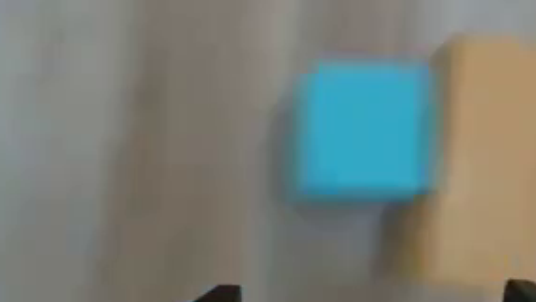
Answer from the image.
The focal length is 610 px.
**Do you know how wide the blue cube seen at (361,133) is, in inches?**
Roughly 1.3in.

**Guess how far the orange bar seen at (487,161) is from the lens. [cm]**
Roughly 14.2cm.

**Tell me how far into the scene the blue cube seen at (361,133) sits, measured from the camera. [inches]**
Roughly 5.4in.

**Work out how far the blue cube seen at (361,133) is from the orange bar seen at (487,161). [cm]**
Roughly 3.1cm.

